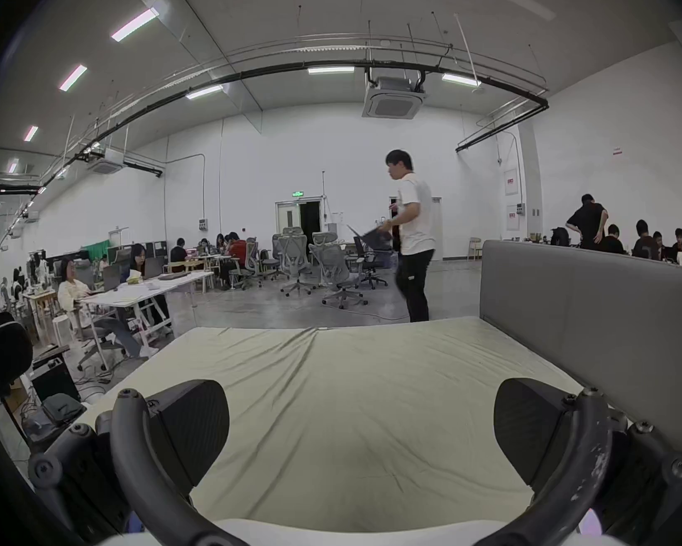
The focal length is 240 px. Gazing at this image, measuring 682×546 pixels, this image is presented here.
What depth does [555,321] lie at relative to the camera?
72.2cm

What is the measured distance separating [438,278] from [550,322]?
408.6 centimetres

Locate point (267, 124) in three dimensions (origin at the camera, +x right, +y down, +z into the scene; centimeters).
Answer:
(-227.3, -434.5, 593.1)

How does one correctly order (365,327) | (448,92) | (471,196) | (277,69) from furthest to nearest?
1. (471,196)
2. (448,92)
3. (277,69)
4. (365,327)

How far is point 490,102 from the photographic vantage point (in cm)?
460.9

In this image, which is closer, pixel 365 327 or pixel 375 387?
pixel 375 387

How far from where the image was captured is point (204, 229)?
647.9 centimetres

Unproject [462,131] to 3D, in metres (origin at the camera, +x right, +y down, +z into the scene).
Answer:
(3.717, -4.426, 5.843)

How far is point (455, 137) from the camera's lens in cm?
592.1

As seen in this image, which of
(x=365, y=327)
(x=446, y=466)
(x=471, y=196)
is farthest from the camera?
(x=471, y=196)

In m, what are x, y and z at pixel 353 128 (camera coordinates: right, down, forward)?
(0.298, -4.178, 5.995)

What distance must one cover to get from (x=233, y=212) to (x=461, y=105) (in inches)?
295.17

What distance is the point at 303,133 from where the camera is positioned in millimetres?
6022

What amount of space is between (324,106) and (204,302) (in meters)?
6.093

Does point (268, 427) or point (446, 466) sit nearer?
point (446, 466)

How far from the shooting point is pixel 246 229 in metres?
6.558

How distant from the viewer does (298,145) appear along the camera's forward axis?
6.100m

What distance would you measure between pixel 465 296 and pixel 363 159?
4.781 meters

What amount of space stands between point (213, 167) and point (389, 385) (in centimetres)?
756.8

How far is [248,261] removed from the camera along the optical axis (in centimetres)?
459.1

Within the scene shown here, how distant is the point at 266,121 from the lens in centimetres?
590.9

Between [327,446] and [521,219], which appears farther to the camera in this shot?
[521,219]

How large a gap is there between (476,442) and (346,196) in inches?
256.70
